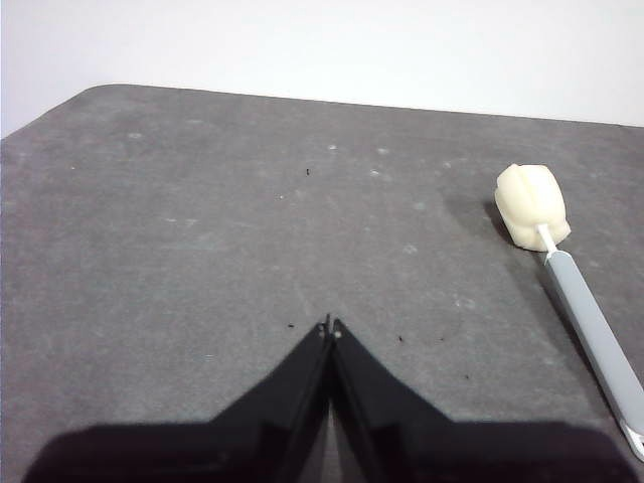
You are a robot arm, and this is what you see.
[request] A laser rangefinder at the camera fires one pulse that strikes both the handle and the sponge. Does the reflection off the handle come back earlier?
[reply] Yes.
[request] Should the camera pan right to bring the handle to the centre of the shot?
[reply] Yes.
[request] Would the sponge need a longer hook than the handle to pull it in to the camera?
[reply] Yes.
